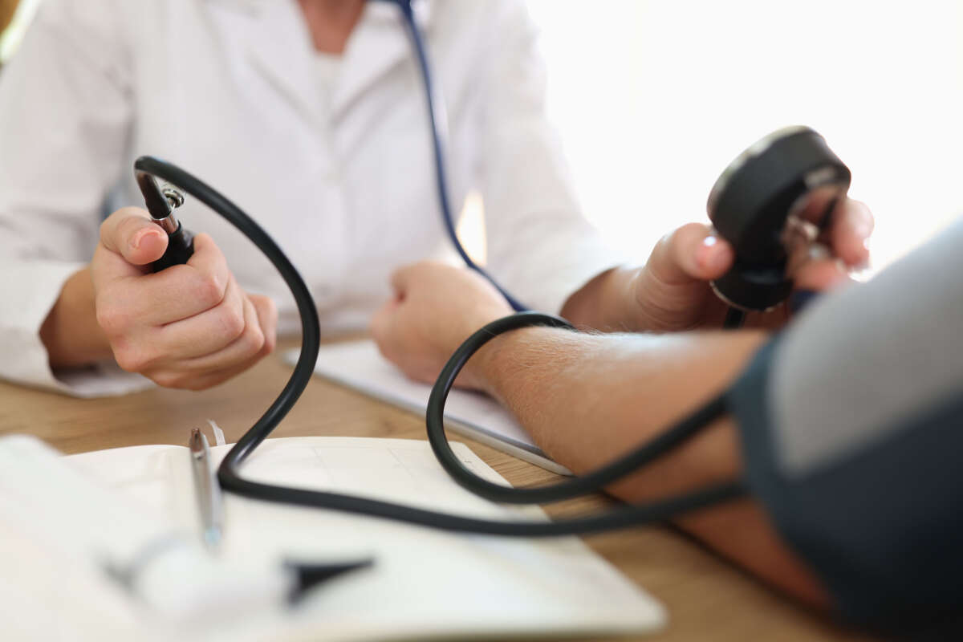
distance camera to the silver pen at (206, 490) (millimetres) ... 488
